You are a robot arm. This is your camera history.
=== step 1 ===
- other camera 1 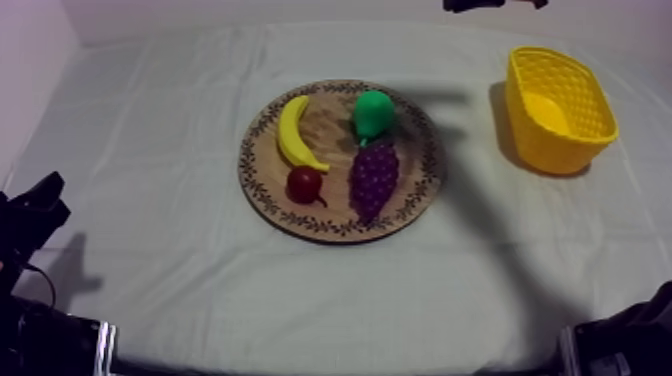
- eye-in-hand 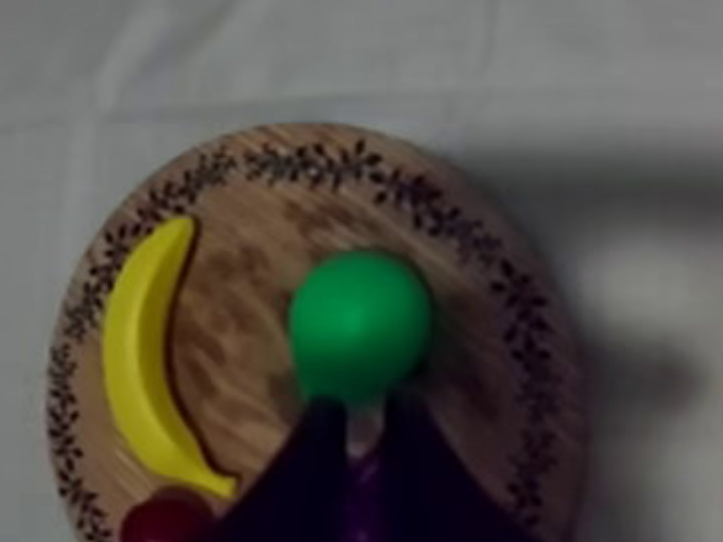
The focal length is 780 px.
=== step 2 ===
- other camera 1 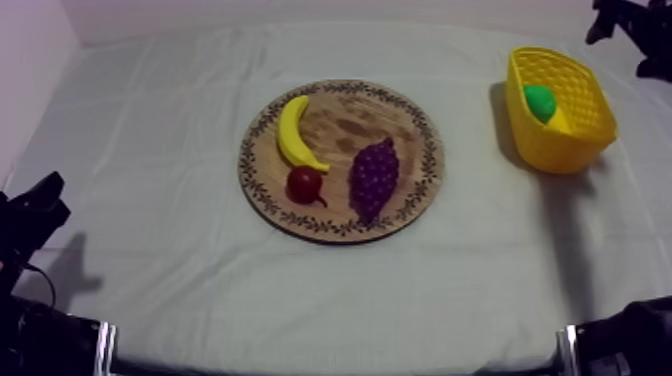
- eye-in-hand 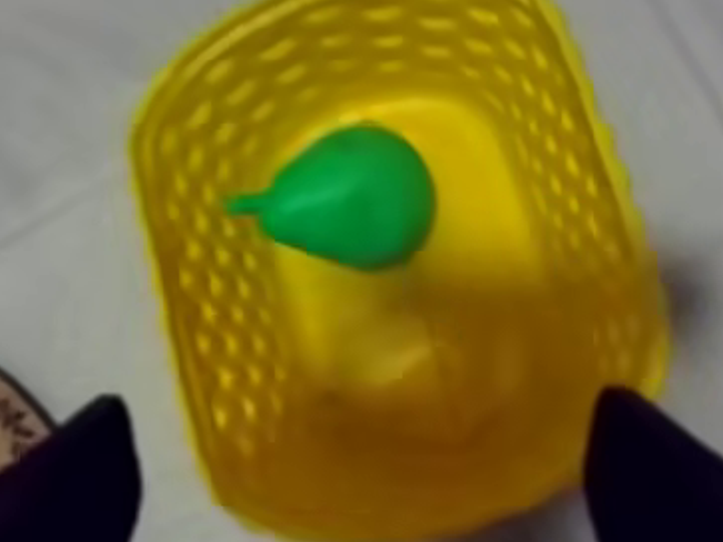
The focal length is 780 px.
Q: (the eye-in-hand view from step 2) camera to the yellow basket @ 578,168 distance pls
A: 31.3 centimeters.
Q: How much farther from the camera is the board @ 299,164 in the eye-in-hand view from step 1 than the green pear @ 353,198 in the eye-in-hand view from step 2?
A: 5.4 centimeters.
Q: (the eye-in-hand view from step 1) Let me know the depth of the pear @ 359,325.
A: 33.0 centimeters.
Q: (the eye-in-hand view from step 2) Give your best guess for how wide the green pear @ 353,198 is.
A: 7.5 centimeters.
